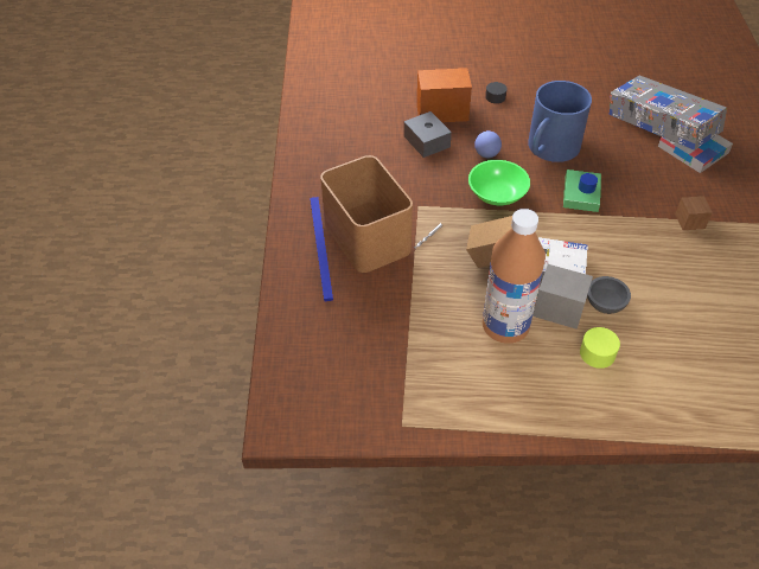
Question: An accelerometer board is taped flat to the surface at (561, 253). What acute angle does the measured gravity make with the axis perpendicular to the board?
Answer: 0 deg.

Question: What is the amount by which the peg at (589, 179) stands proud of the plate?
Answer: 18mm.

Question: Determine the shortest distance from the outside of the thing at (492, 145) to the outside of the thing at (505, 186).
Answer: 27mm.

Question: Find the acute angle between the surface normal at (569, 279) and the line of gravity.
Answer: 0 deg.

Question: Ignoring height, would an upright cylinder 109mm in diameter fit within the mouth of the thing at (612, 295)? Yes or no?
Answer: No.

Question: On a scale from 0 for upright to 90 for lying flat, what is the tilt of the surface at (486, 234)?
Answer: 60 deg.

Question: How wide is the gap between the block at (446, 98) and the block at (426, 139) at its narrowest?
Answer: 7mm.

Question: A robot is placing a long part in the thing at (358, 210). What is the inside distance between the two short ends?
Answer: 121mm.

